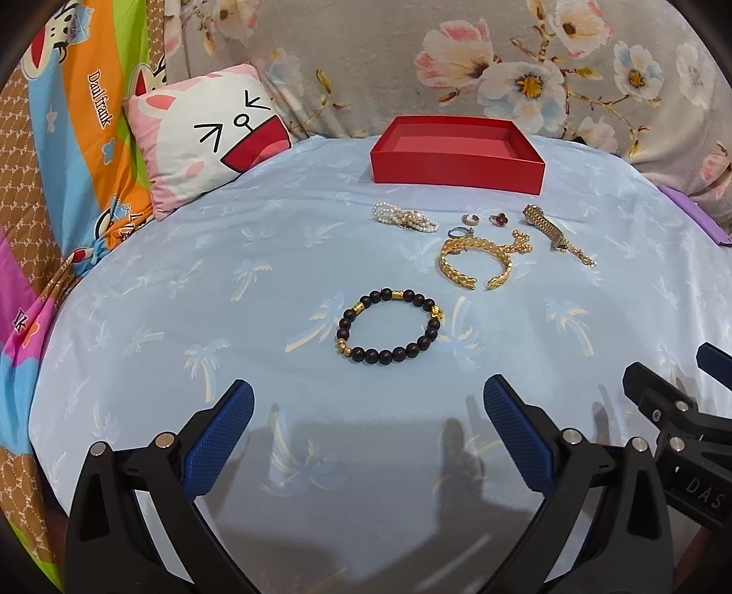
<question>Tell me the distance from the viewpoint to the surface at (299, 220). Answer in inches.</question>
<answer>Depth: 12.2 inches.</answer>
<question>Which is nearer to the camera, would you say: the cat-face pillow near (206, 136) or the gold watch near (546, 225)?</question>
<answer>Pretty sure it's the gold watch.</answer>
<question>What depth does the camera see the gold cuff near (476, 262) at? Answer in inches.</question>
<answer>Close to 8.6 inches.</answer>
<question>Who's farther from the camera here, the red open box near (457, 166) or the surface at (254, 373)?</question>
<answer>The farther one is the red open box near (457, 166).</answer>
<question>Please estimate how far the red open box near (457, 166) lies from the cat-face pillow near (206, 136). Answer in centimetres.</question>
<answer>Straight line: 47.6 centimetres.</answer>
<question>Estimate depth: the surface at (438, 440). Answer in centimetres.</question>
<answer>12.2 centimetres or so.</answer>
